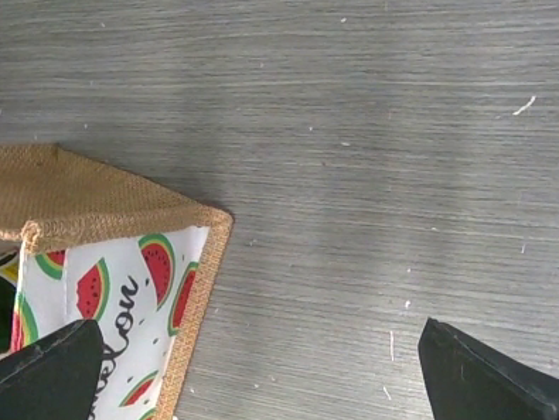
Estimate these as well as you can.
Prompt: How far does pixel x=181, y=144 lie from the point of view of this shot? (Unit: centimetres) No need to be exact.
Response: About 34 centimetres.

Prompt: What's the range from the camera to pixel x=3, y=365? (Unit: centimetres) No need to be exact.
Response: Estimated at 10 centimetres.

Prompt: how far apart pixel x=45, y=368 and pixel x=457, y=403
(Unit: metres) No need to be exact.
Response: Around 0.09 metres, point to point.

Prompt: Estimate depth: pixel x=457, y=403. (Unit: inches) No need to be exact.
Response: The camera is 5 inches from pixel x=457, y=403.

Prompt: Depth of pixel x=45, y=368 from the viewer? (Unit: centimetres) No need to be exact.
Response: It's about 11 centimetres away.

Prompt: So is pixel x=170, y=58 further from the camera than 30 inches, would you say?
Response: nope

